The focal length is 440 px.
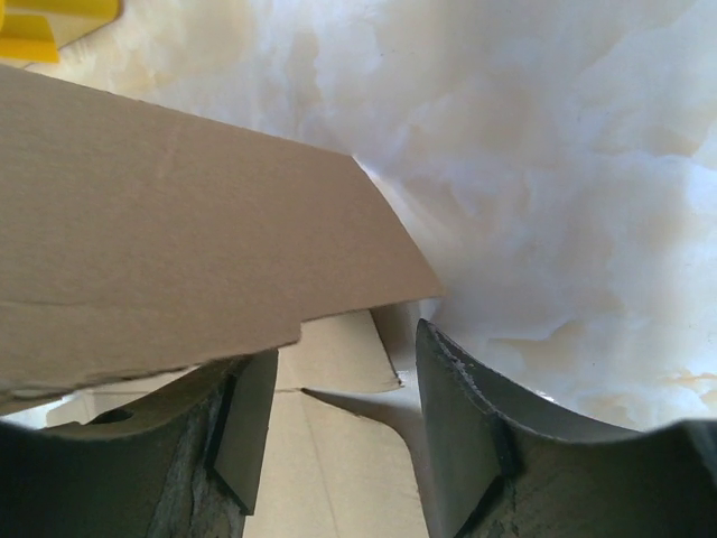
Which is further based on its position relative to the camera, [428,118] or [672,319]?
[428,118]

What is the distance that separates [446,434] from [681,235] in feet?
0.243

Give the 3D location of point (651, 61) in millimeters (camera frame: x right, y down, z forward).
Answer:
(67, -48, 98)

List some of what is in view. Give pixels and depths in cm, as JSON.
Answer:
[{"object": "marbled table", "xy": [560, 168], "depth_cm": 11.5}]

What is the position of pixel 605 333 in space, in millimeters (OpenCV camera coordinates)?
(68, 17, 120)

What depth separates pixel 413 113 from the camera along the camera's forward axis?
0.133m

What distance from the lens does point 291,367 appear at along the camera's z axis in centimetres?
19.9

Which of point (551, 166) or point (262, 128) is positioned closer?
point (551, 166)

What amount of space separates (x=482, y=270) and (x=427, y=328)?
0.081 ft

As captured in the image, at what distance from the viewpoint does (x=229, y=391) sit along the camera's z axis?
9.0 centimetres

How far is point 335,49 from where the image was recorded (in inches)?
5.60

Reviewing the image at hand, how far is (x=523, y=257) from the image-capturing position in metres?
0.127

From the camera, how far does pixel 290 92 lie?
15.7cm

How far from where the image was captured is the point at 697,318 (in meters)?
0.107

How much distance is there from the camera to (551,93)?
11.1cm

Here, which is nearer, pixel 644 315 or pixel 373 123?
pixel 644 315

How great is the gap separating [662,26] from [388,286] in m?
0.085
